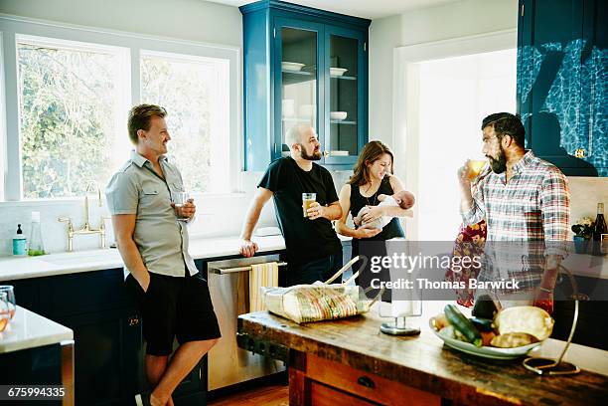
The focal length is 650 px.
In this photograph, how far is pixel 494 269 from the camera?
3.62m

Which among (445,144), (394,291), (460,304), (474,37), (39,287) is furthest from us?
(445,144)

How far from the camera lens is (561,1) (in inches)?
147

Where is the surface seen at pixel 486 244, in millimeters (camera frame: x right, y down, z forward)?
(1021, 231, 3641)

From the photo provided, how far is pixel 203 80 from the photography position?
15.5 feet

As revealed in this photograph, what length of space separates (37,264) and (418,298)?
2.18m

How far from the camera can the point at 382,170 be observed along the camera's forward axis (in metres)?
4.07

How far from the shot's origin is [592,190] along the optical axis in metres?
4.05

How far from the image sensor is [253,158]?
4785mm

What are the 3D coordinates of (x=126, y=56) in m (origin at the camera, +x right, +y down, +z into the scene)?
(-1.16, -0.96, 4.26)

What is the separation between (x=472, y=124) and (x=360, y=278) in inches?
110

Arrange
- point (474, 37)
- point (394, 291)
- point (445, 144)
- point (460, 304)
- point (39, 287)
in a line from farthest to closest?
point (445, 144) > point (474, 37) > point (460, 304) > point (39, 287) > point (394, 291)

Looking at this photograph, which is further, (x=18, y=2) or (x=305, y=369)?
(x=18, y=2)

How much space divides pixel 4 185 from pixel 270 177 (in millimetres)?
1559

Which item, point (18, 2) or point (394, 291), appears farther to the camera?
point (18, 2)

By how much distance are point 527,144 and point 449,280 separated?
96 centimetres

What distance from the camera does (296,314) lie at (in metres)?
2.39

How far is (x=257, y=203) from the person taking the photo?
4105mm

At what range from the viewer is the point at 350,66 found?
5.17m

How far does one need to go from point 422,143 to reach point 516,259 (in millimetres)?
2833

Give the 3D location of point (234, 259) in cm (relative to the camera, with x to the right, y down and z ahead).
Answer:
(-43, 35, 403)

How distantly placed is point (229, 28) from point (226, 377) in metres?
2.47

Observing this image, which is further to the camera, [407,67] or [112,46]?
[407,67]
